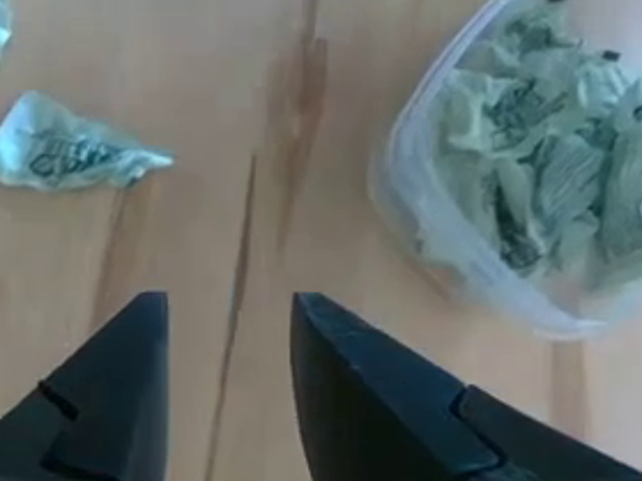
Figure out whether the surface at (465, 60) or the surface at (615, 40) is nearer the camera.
surface at (465, 60)
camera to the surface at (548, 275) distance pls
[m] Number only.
0.266
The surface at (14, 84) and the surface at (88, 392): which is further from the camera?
surface at (14, 84)
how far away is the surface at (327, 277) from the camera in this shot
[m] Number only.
0.257
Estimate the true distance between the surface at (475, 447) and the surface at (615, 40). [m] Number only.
0.275
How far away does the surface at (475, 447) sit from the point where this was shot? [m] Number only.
0.069
